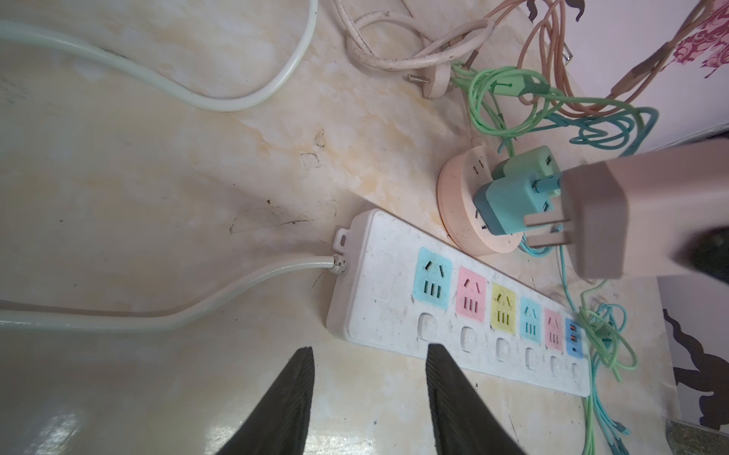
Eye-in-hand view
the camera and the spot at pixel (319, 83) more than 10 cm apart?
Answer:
yes
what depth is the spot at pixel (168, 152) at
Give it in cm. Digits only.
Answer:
13.9
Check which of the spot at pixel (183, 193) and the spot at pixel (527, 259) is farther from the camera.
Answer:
spot at pixel (527, 259)
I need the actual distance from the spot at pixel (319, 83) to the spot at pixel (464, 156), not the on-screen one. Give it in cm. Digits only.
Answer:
14.1
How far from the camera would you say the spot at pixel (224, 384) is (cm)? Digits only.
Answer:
13.2
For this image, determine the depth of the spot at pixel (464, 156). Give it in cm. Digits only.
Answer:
23.9
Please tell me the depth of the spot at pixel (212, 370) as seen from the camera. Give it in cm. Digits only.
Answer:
13.1
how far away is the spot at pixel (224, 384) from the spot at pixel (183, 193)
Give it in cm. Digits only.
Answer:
9.8
